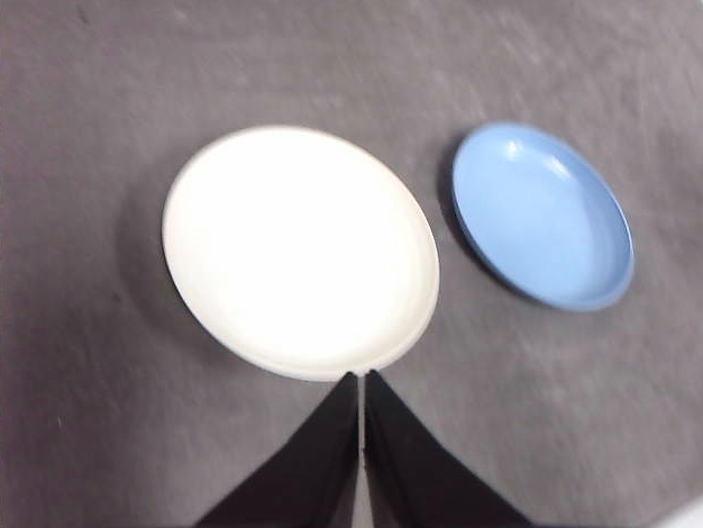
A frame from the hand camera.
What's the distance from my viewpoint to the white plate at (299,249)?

approx. 389 mm

